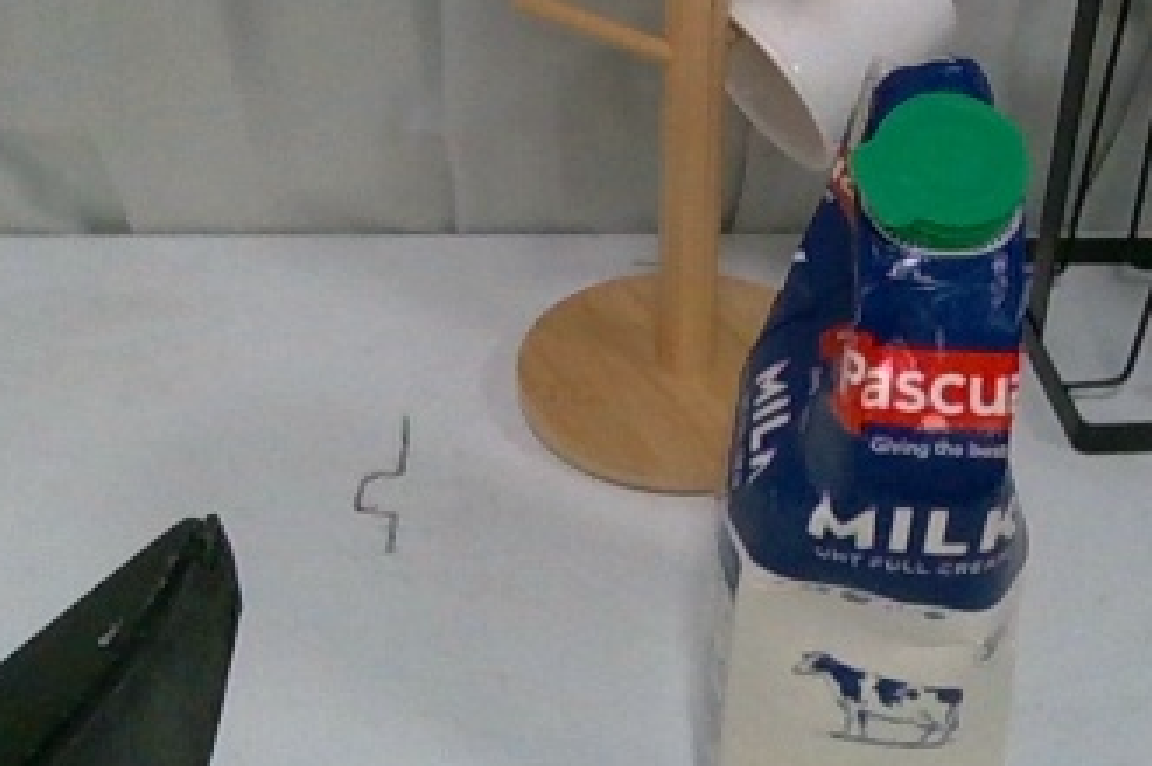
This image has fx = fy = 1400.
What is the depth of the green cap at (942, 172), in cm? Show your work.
True size ≈ 3.0 cm
Opposite edges: (887, 117), (999, 228)
Size in the image = √((999 − 887)² + (228 − 117)²) = 158 px
Distance = focal length × true size ÷ size in the image = 1400 × 3.0 ÷ 158 = 26.6 cm
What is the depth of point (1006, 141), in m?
0.27
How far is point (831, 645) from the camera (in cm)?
31.3
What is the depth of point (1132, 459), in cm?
50.7
